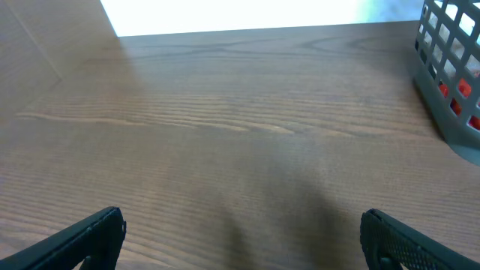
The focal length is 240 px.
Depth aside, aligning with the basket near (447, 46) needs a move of 21.5 cm right and 4.5 cm up.
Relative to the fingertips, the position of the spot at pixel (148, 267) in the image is lower.
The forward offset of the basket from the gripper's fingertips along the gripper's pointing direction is 19.7 cm.
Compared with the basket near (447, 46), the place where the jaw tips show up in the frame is lower.
